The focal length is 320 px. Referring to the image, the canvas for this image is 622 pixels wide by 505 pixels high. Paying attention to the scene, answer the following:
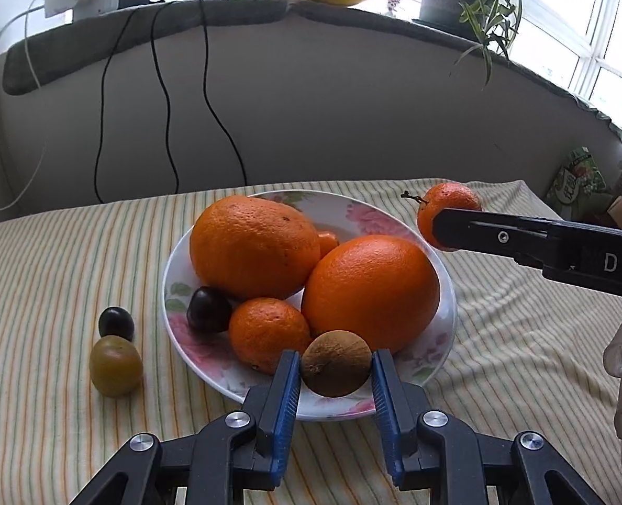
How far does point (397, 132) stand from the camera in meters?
0.493

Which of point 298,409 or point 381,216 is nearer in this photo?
point 298,409

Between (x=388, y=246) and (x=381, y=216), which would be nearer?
(x=388, y=246)

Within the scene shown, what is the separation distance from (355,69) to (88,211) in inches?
15.10

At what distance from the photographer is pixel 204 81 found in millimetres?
358

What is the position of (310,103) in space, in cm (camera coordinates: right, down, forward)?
(-0.3, -21.4, 43.0)

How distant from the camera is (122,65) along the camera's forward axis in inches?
12.10

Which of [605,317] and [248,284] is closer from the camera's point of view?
[248,284]

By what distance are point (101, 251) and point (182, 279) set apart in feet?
0.347

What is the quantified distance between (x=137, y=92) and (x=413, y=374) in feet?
1.416

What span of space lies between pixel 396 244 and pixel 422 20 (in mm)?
539

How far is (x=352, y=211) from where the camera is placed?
249 mm

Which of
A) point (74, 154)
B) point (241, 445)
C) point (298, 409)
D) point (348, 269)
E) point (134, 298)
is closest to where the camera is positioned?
point (241, 445)

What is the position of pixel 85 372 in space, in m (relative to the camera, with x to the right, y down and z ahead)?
(-0.140, 0.069, 0.151)

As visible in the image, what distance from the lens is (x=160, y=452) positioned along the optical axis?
6.2 cm

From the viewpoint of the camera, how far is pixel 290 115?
0.435 m

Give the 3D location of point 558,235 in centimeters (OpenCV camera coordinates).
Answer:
(7.8, -0.7, 8.0)

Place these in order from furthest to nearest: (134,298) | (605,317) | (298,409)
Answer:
(605,317) > (134,298) > (298,409)

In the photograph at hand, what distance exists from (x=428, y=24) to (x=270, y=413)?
0.614 metres

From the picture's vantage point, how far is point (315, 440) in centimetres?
14.3

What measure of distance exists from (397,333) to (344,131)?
0.396 metres

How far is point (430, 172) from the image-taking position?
0.567 m

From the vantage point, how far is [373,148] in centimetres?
50.5
